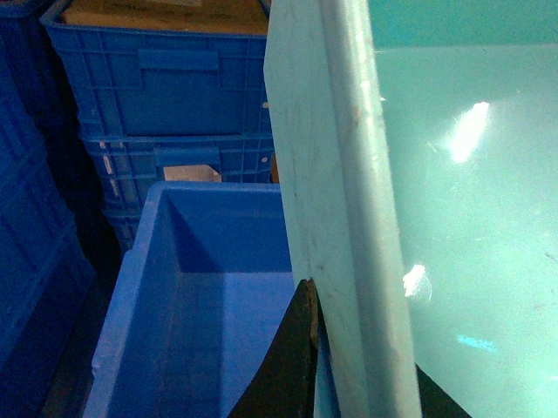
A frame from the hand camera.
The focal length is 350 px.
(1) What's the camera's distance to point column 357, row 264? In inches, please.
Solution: About 2.4in.
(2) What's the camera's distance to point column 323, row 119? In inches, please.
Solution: About 2.6in.
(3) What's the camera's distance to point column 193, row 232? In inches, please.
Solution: About 18.8in.
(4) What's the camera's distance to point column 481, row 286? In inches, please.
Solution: About 6.3in.
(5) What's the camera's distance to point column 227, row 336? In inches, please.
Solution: About 18.3in.
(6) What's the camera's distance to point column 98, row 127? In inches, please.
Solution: About 20.1in.
